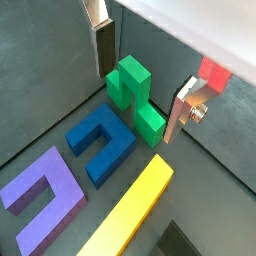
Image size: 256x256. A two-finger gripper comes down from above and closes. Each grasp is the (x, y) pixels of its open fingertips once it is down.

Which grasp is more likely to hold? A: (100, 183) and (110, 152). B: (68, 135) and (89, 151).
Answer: B

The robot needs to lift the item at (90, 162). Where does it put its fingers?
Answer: [[98, 145], [128, 174]]

